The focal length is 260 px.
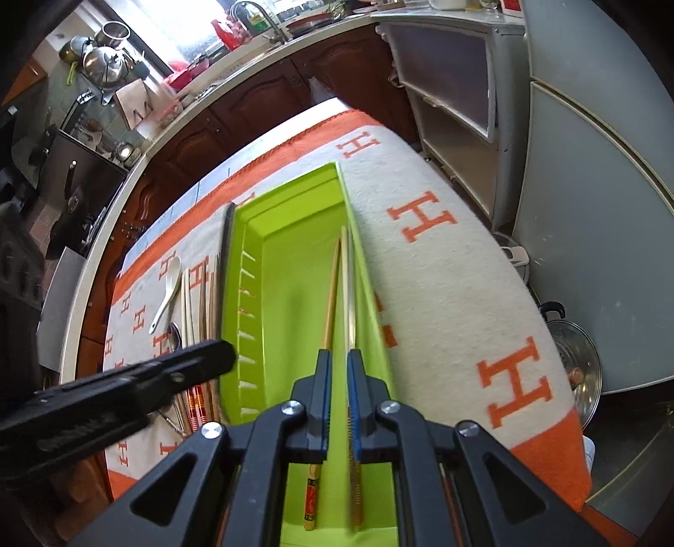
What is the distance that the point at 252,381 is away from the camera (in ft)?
0.60

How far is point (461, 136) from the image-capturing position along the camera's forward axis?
65.4cm

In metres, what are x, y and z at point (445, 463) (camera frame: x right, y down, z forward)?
(0.033, 0.054, 0.062)

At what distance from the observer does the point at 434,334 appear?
163 millimetres

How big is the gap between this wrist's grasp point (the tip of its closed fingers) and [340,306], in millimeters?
74

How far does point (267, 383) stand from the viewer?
0.642ft

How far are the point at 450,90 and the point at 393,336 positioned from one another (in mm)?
732

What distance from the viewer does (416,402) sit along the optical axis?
149 millimetres

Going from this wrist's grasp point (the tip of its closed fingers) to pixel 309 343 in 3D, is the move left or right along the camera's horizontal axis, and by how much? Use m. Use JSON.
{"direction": "left", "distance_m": 0.023}

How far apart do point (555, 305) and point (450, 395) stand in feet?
1.70

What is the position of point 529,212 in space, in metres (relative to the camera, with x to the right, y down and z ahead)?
(0.500, -0.203, 0.515)

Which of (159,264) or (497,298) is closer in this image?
(497,298)

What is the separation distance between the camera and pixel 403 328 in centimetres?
17.4

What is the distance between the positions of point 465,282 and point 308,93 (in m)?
1.01

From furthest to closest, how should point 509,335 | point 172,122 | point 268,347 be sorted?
point 172,122 → point 268,347 → point 509,335

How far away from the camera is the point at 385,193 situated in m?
0.23

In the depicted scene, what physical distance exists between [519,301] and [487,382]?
0.06 meters

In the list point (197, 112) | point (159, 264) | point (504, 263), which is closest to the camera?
point (504, 263)

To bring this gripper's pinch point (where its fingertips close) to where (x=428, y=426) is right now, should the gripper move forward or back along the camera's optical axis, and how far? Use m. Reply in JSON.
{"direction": "back", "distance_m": 0.058}

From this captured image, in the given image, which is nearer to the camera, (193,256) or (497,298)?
(497,298)

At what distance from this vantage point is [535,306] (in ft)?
0.47

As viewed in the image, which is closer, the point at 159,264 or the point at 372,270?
the point at 372,270

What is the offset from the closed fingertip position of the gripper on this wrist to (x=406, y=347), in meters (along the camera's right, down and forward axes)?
(0.045, 0.002, 0.038)

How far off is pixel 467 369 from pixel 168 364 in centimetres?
16.8

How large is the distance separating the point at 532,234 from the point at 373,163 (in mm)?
570

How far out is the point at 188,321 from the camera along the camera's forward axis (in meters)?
0.27

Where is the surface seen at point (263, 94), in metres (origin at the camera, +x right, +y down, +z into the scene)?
(-0.288, -0.749, 0.747)
